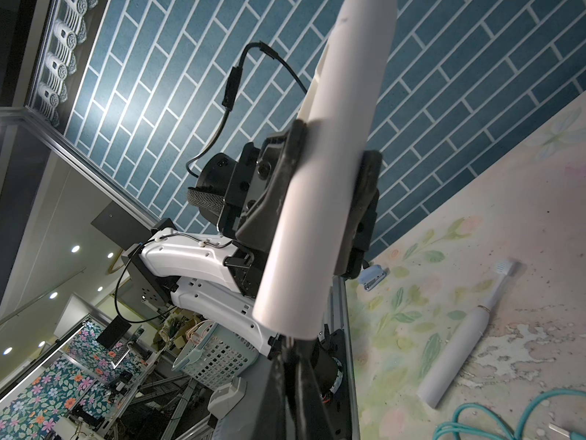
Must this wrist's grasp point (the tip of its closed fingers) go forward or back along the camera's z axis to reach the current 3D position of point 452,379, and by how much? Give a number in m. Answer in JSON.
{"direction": "forward", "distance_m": 0.218}

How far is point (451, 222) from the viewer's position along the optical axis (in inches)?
20.20

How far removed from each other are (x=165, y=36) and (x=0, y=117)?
458mm

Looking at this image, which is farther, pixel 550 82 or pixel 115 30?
pixel 115 30

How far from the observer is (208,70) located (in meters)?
0.564

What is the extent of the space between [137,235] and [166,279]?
476 mm

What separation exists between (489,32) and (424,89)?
0.130m

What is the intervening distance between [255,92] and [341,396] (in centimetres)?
59.6

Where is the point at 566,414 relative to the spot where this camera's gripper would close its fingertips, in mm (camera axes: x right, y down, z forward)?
(247, 109, 130)

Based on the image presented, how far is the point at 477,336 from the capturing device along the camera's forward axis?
12.67 inches

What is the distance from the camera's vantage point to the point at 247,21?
0.523m

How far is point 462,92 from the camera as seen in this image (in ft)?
1.732

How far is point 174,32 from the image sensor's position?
545 mm

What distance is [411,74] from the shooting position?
1.736 feet

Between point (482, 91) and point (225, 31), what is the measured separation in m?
0.545

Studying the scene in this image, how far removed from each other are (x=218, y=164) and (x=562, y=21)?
0.663 meters

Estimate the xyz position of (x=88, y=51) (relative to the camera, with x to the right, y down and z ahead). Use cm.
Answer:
(-48.5, -37.0, 58.0)

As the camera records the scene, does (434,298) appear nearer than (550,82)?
Yes

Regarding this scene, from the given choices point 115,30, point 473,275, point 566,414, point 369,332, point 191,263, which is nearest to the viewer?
point 566,414

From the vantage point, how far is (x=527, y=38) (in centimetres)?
48.5

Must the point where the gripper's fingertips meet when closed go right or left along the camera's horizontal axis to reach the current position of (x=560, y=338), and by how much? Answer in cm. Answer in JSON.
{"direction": "right", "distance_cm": 28.1}

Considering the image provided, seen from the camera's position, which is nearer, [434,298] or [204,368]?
[434,298]

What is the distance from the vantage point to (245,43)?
0.537m

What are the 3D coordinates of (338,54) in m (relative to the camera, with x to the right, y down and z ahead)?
(0.018, -0.061, 0.100)

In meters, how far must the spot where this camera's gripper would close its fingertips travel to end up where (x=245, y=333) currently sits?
0.345

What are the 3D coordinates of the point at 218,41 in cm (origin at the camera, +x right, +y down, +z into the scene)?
(-16.2, -35.9, 54.1)

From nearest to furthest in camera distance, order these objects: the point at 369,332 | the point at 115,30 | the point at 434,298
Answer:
1. the point at 434,298
2. the point at 369,332
3. the point at 115,30
